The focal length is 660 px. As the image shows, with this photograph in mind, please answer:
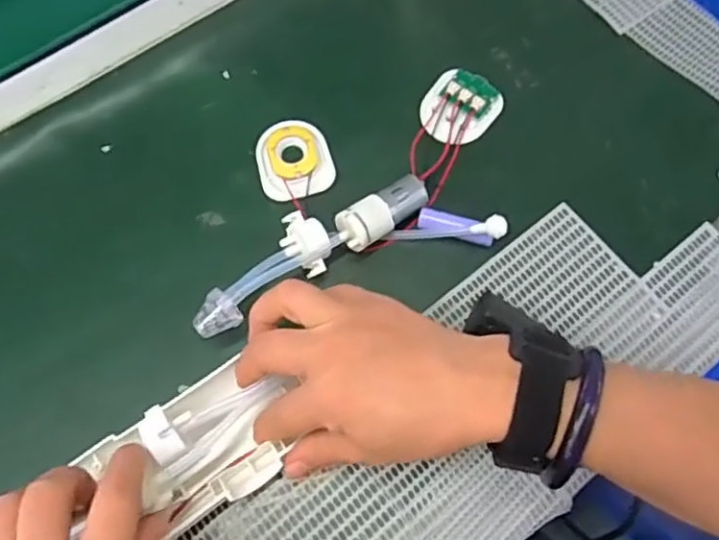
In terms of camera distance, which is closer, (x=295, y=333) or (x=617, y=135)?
(x=295, y=333)

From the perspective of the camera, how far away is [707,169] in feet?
1.455

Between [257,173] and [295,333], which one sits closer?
[295,333]

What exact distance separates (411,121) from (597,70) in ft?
0.472

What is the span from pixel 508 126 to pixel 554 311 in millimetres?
136

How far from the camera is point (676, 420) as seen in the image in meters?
0.306

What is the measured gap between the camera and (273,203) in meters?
0.442

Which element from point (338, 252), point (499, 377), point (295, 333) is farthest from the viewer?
point (338, 252)

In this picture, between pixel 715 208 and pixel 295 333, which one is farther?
pixel 715 208

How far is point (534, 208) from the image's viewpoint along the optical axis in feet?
1.436

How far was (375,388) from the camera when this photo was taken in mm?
321

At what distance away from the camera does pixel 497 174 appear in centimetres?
44.9

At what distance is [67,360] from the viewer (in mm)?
412

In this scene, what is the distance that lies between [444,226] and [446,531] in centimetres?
17.8

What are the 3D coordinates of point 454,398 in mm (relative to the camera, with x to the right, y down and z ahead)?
(45, 60, 316)

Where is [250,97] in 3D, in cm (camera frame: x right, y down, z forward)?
(-7.9, -12.5, 46.9)

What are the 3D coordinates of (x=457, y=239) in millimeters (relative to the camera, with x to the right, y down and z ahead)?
(64, -20, 427)

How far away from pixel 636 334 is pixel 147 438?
28.9 centimetres

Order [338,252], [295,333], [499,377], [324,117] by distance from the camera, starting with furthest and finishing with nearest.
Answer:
[324,117] > [338,252] > [295,333] > [499,377]

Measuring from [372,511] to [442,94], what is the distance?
27.6 centimetres

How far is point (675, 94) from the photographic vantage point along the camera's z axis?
0.460m

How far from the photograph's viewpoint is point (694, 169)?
1.458 ft

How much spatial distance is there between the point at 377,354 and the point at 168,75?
0.272 m
